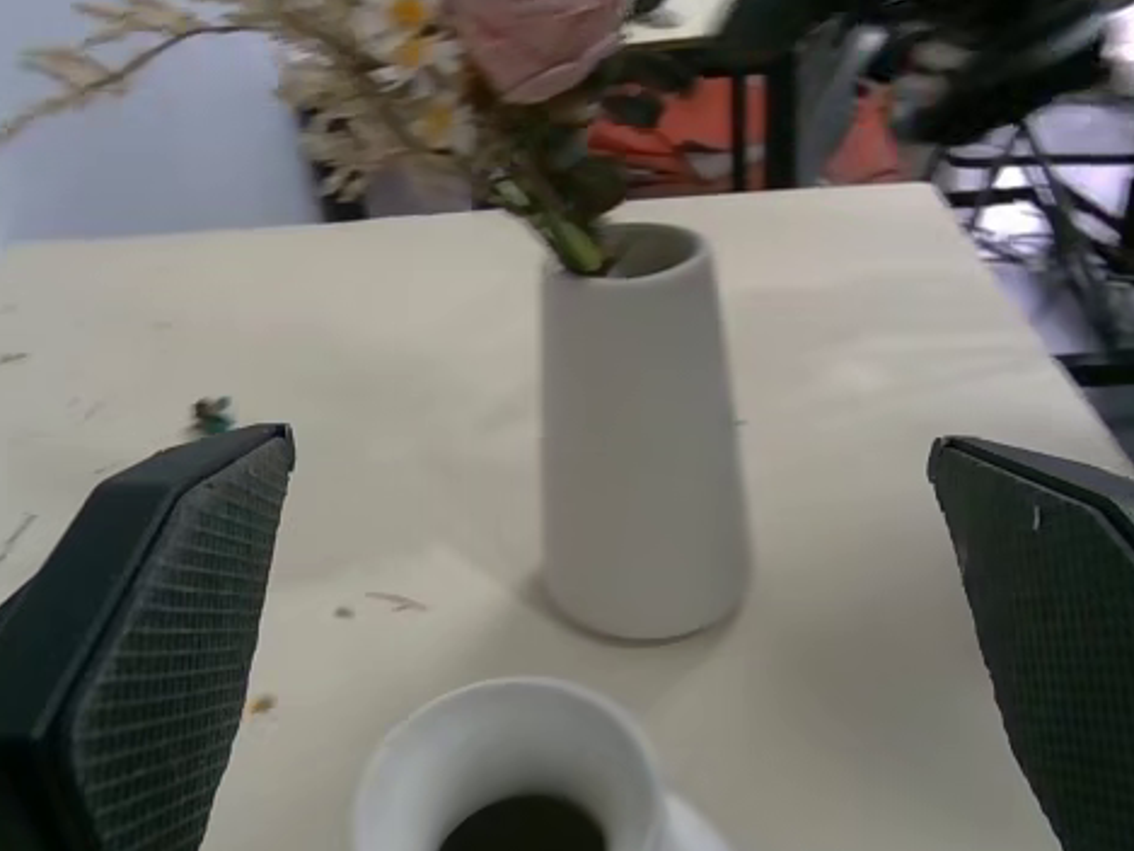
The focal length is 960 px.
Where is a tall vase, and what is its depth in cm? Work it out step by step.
Pixel: (622, 525)
Edge pixels: (638, 225), (648, 638)
Apparent size = sqrt((648 - 638)^2 + (638 - 225)^2) = 413 px
Physical size ≈ 15.2 cm
Distance = focal length * physical size / apparent size = 960 * 15.2 / 413 = 35.3 cm
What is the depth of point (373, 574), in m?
0.418
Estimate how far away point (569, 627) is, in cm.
37.8
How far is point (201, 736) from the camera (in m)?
0.077
